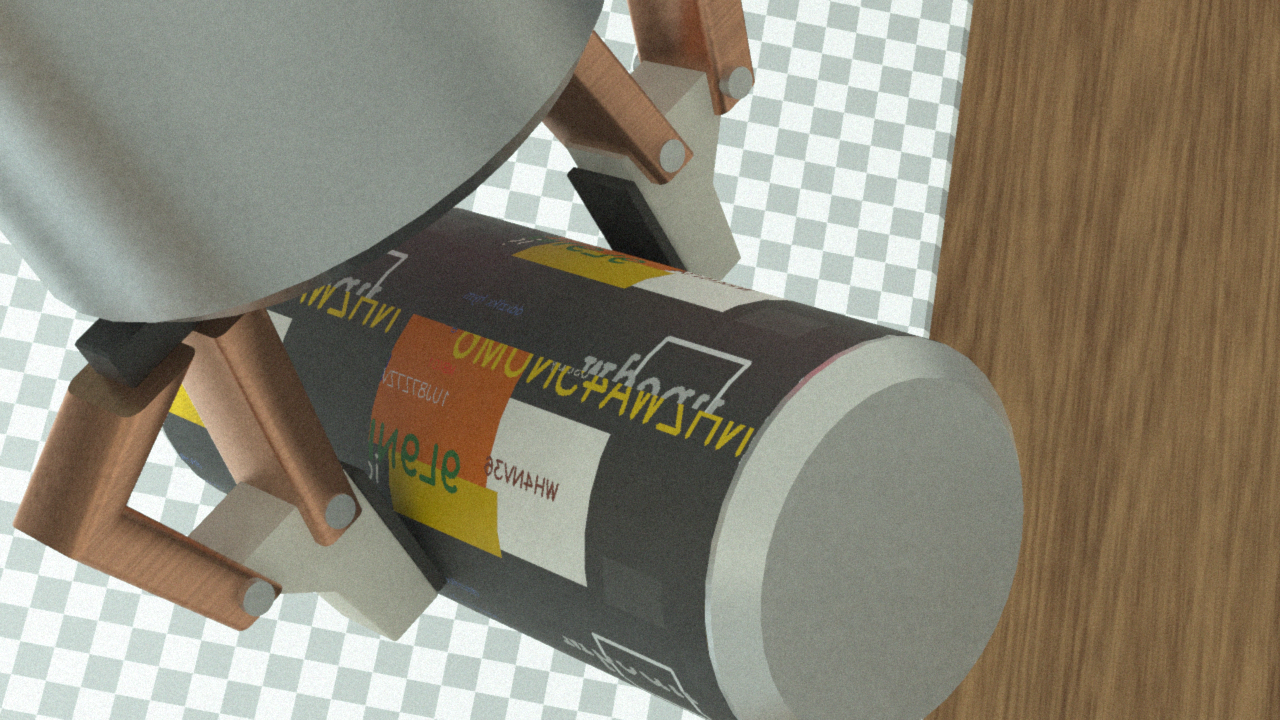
From the camera's viewpoint, the closer of the spot at pixel (x=78, y=319) and the spot at pixel (x=112, y=291) is the spot at pixel (x=112, y=291).
The z-distance from the camera to the spot at pixel (x=657, y=536) is 29.0 cm.
The camera is separated from the can @ (x=667, y=468) by 29.1 cm.
The scene depth at the spot at pixel (x=140, y=273) is 28.0 cm.
Seen from the camera, the spot at pixel (x=113, y=315) lies at a depth of 28.9 cm.
Measured in 3D, the distance from the can @ (x=667, y=468) to the spot at pixel (x=940, y=538) is 3.6 cm.
The spot at pixel (x=761, y=627) has a depth from the camera of 28.5 cm.
